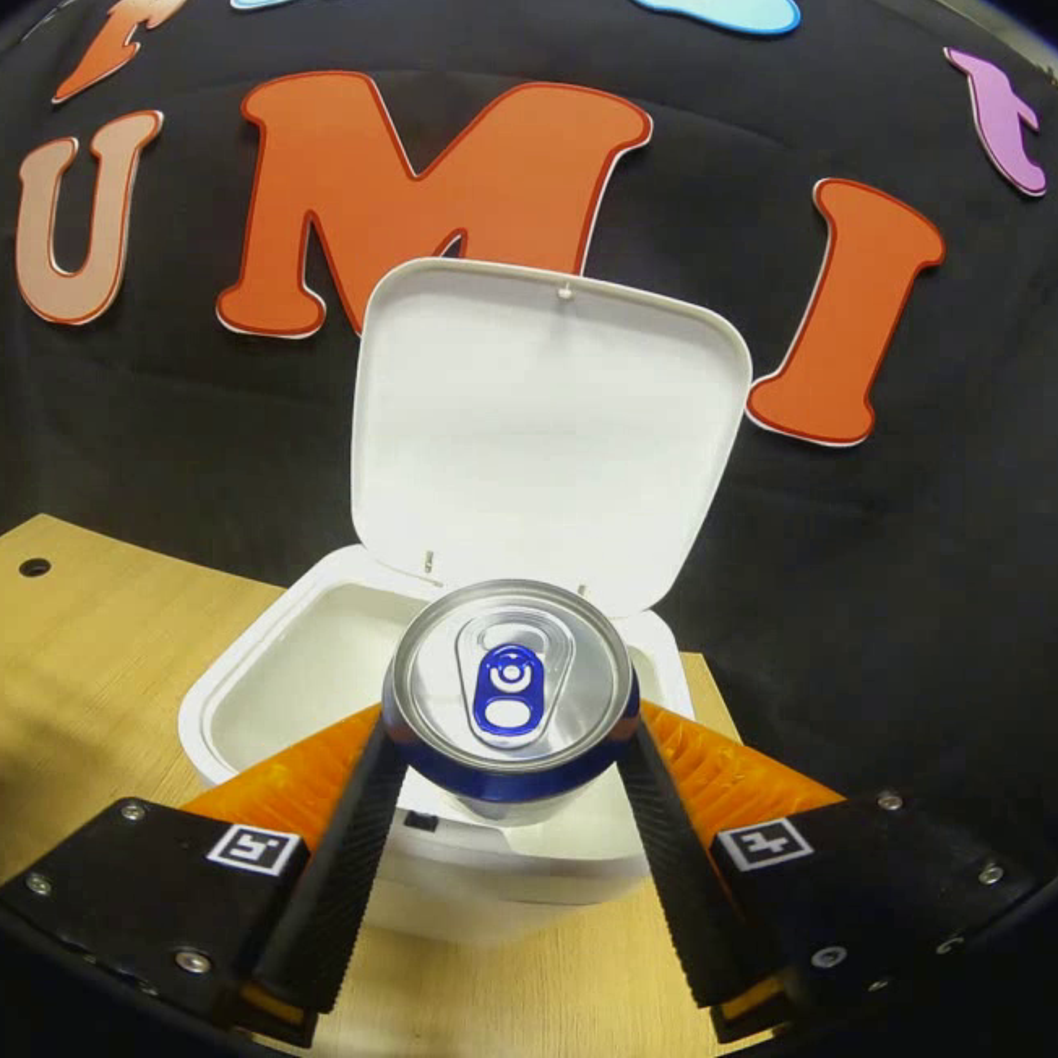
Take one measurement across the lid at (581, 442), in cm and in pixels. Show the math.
Actual span ≈ 18.9 cm
Edge pixels: (356, 401), (723, 469)
Span in pixels = √((723 − 356)² + (469 − 401)²) = 373 px
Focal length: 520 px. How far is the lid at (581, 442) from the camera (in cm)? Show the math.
Depth = focal length × actual span / span in pixels = 520 × 18.9 / 373 = 26.3 cm
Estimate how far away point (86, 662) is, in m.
0.38
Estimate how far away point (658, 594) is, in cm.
27.2
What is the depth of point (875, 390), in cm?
41.0
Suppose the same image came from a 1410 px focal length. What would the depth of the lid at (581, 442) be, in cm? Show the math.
Depth = focal length × actual span / span in pixels = 1410 × 18.9 / 373 = 71.4 cm
